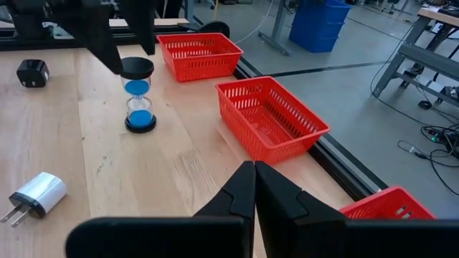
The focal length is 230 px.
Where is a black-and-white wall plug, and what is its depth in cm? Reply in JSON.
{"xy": [39, 196], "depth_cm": 22.1}
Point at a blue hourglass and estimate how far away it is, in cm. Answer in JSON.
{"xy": [138, 65], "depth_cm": 29.4}
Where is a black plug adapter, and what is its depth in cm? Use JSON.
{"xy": [32, 72], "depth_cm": 36.5}
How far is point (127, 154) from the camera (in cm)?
30.7
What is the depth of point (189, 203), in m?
0.27
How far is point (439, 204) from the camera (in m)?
1.35
